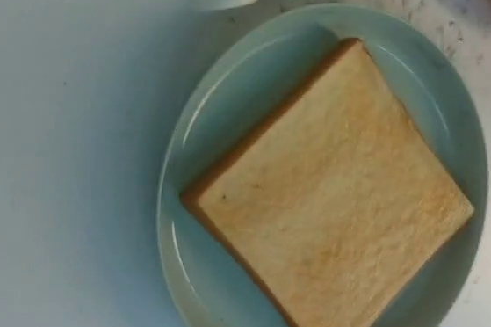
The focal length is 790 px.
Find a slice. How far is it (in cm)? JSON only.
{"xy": [330, 201], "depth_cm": 37.0}
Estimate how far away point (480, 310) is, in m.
0.47
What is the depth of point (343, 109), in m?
0.37
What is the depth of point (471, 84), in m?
0.46
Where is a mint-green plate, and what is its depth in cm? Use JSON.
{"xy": [228, 313], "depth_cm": 37.8}
